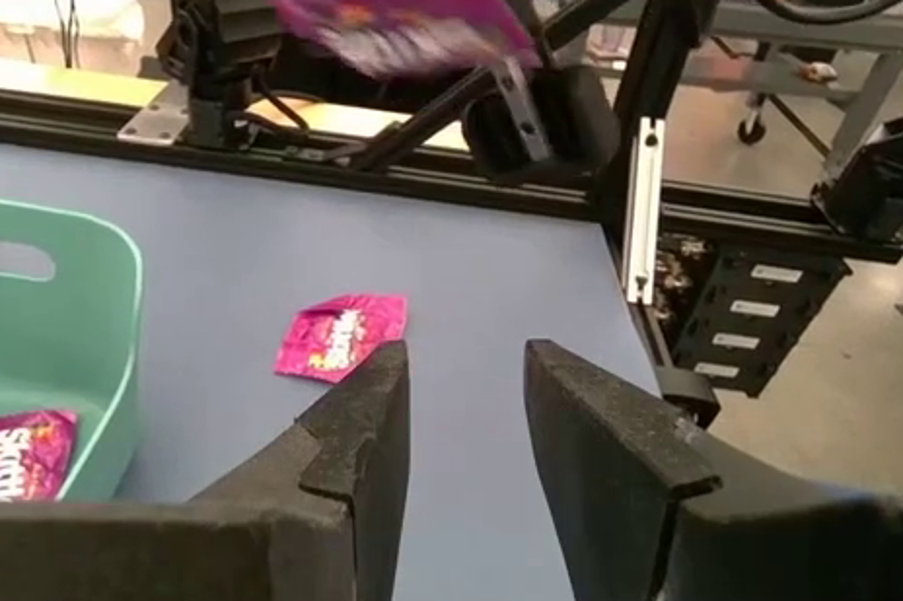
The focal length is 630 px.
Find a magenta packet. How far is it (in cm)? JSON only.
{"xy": [339, 329], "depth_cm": 42.4}
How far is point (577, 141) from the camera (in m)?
0.250
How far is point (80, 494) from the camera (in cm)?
25.6
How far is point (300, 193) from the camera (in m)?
0.563
